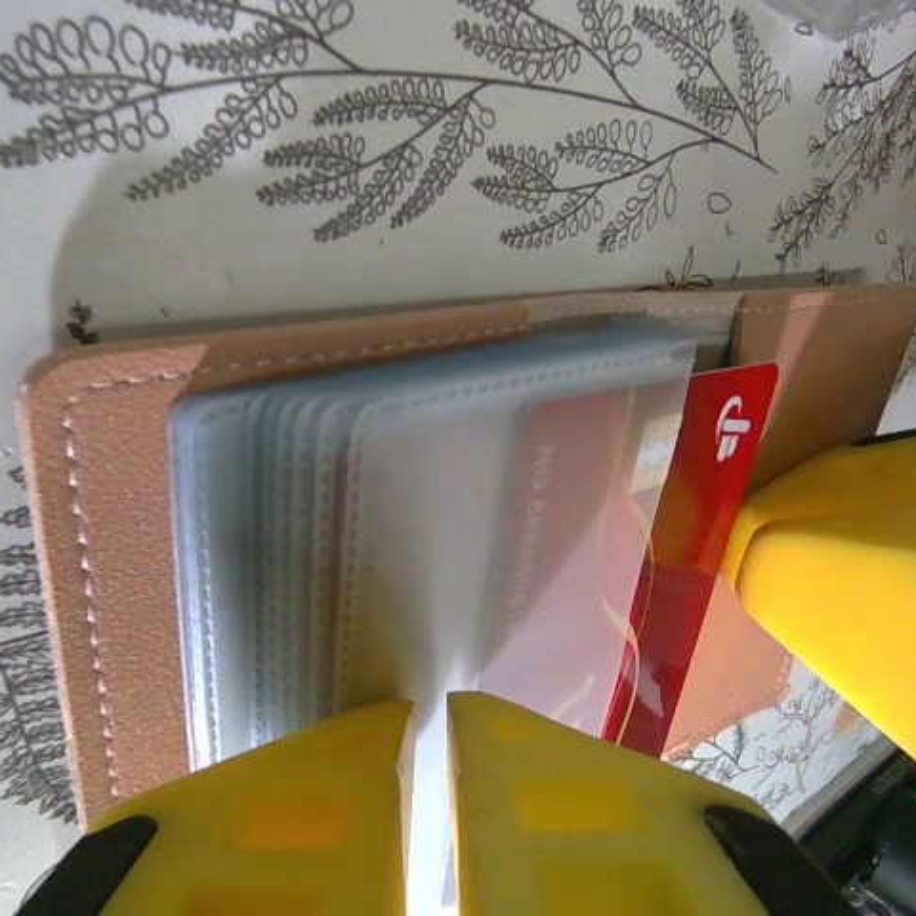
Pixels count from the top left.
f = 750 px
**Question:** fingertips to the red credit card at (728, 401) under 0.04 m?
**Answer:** No

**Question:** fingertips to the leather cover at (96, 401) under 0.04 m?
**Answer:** No

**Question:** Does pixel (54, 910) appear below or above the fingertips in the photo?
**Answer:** Below

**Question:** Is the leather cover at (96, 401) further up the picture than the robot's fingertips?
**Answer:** Yes

